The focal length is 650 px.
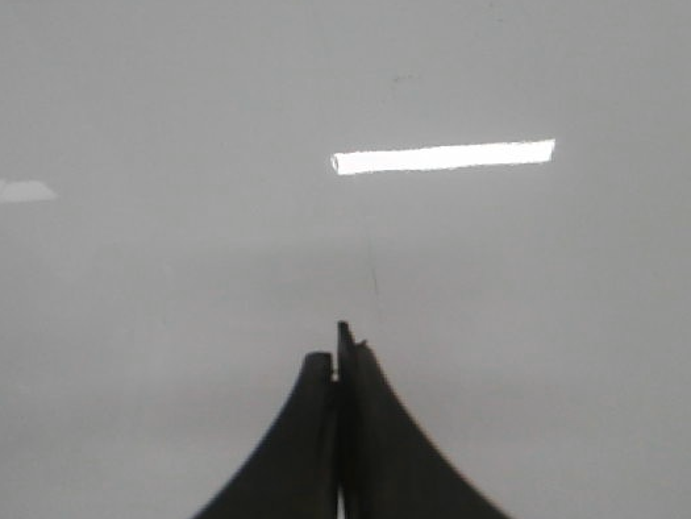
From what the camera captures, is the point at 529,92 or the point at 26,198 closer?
the point at 529,92

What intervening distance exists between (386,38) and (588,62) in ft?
0.310

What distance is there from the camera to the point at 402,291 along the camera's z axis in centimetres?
32.0

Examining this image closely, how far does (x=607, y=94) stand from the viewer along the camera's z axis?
0.302 m

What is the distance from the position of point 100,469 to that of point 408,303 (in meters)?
0.182

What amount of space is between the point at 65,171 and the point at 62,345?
0.090 metres

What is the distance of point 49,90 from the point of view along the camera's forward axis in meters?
0.327

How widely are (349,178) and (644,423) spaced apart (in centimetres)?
18.4

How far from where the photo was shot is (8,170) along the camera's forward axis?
1.093 feet

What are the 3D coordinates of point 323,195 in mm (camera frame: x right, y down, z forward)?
(-11, -31, 317)

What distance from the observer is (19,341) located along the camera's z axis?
1.114ft

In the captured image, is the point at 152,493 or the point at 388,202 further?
the point at 152,493

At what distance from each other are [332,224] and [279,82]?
0.244ft

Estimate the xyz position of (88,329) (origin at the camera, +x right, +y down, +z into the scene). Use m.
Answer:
(-0.132, 0.036, 0.336)

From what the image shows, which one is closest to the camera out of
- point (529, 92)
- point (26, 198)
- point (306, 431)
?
point (306, 431)

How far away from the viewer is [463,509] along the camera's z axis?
70mm

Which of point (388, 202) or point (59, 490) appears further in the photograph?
point (59, 490)

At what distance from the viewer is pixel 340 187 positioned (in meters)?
0.316

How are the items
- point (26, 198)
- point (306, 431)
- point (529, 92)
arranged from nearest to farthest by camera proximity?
1. point (306, 431)
2. point (529, 92)
3. point (26, 198)

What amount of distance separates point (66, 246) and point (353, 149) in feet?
0.513

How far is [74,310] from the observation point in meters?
0.336

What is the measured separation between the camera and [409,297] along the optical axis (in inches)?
12.60

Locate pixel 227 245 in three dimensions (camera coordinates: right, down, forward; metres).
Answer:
(-0.060, -0.007, 0.325)
